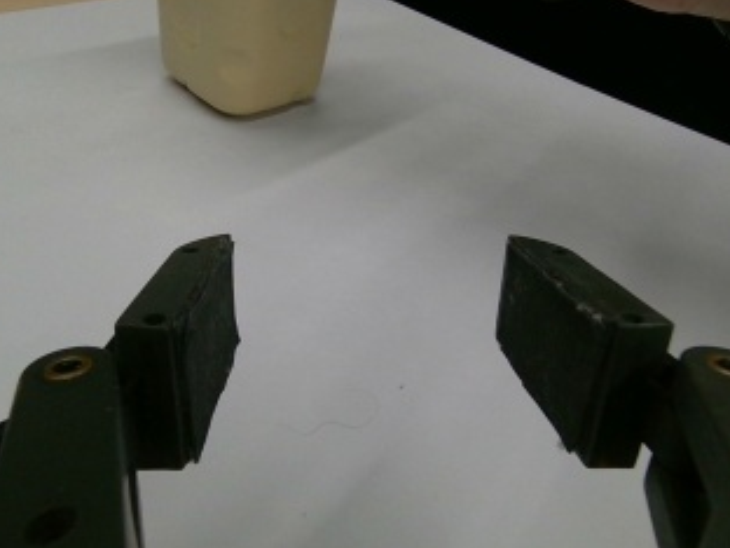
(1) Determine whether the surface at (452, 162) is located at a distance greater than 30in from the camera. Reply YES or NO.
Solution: NO
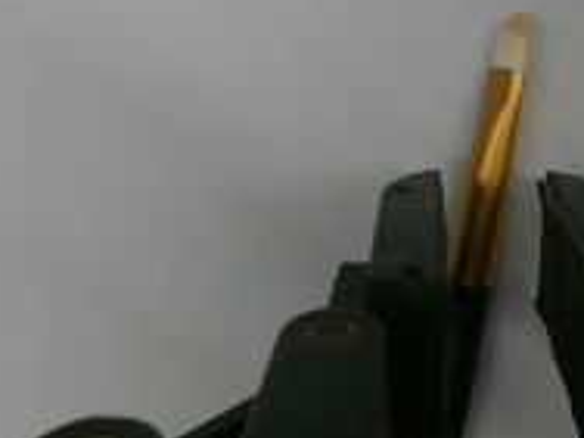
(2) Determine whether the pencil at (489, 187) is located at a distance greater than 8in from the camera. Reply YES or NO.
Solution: NO
